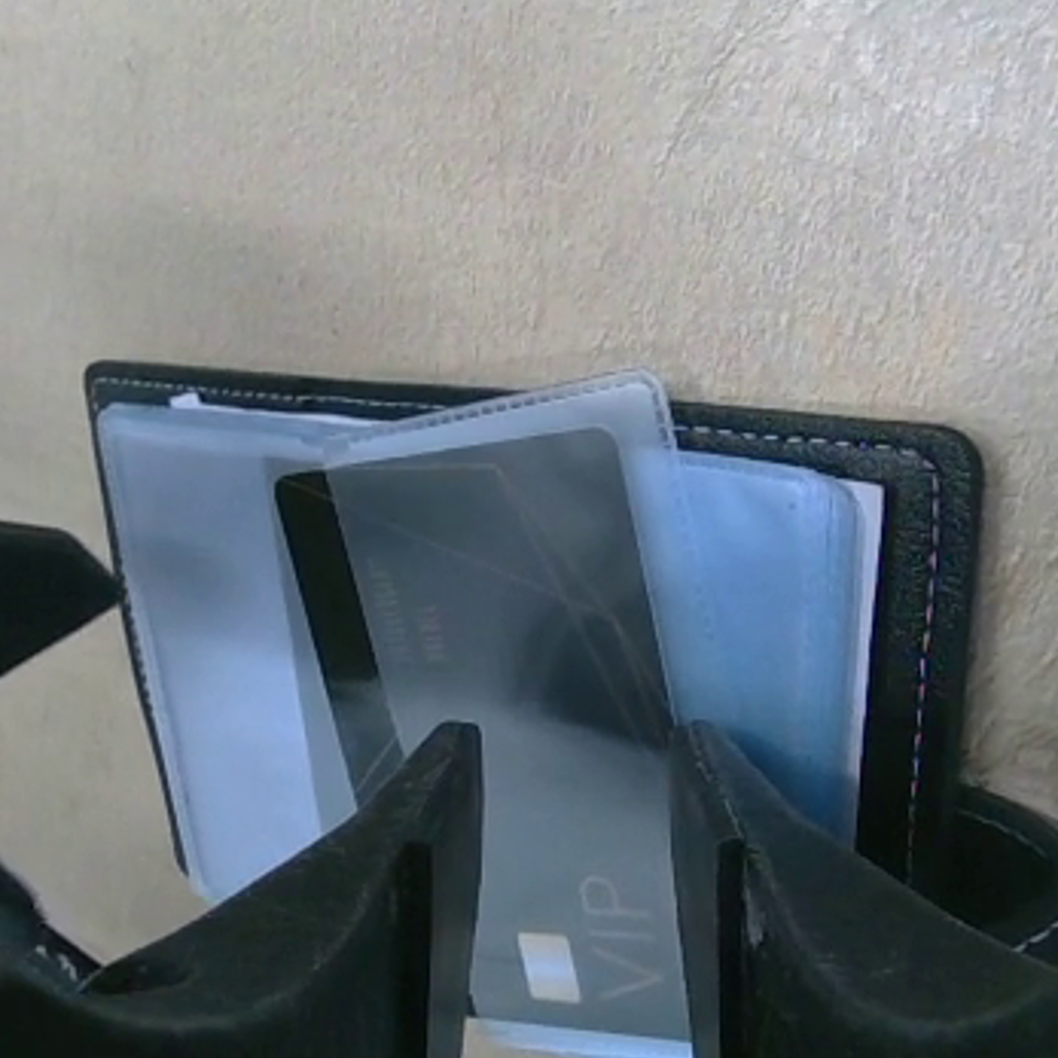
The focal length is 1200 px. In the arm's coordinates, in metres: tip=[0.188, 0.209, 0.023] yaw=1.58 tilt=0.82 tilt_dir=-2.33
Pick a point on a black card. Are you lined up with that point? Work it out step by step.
Black card: at (477, 589)
Going straight down, the gripper lands at: (607, 729)
Offset right in the picture ~ -0.020 m
Offset up in the picture ~ 0.016 m
Picture right, in the arm's axes = (cos(yaw), sin(yaw)) = (cos(1.58), sin(1.58)) = (-0.009, 1.000)
Picture up, in the arm's axes = (-sin(yaw), cos(yaw)) = (-1.000, -0.009)
Move = offset right * picture right + offset up * picture up = -0.020 * (-0.009, 1.000) + 0.016 * (-1.000, -0.009) = (-0.016, -0.020) m
Target = tip + move = (0.188, 0.209) + (-0.016, -0.020) = (0.172, 0.189) m
Distance to move = sqrt((-0.016)**2 + (-0.020)**2) = 0.026 m
Lined up (within 0.02 m)? 0.026 >= 0.02, so no
